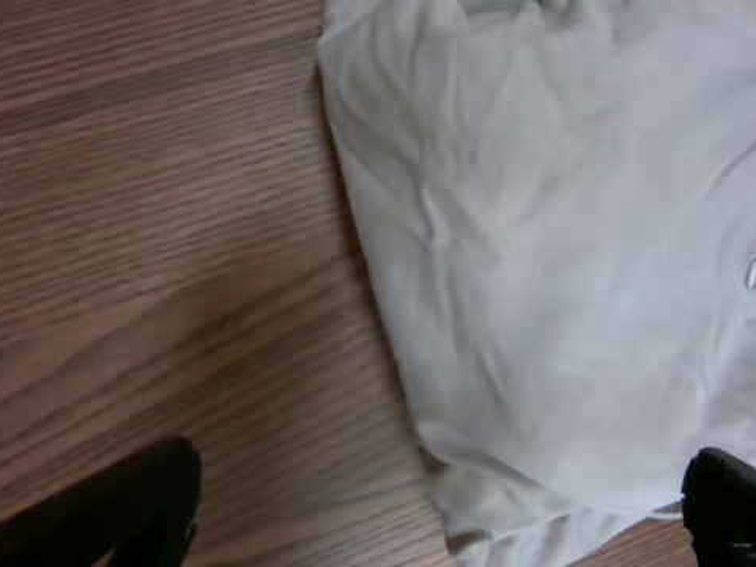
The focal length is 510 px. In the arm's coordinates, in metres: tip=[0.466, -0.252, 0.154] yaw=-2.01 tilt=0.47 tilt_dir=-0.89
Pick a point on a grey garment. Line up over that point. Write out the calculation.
Grey garment: pixel (659, 290)
Going straight down, the gripper lands at: (373, 342)
Error right in the picture: about 0.115 m
Error up in the picture: about 0.029 m
Picture right, in the arm's axes = (cos(yaw), sin(yaw)) = (cos(-2.01), sin(-2.01)) = (-0.425, -0.905)
Picture up, in the arm's axes = (-sin(yaw), cos(yaw)) = (0.905, -0.425)
Move = error right * picture right + error up * picture up = 0.115 * (-0.425, -0.905) + 0.029 * (0.905, -0.425) = (-0.023, -0.116) m
Goal = tip + move = (0.466, -0.252) + (-0.023, -0.116) = (0.443, -0.368) m
Length of the move = sqrt((-0.023)^2 + (-0.116)^2) = 0.118 m
Already lined up (within 0.02 m)? 0.118 >= 0.02, so no
